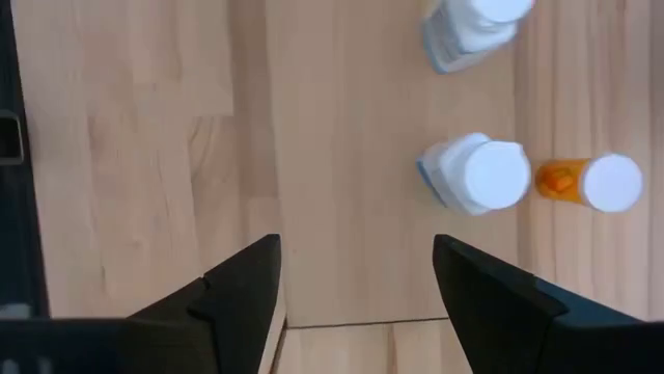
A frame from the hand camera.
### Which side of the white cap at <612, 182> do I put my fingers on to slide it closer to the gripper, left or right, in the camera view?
right

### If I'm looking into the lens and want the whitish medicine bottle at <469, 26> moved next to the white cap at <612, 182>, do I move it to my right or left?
left

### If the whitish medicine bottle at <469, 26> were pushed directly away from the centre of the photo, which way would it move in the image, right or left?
right

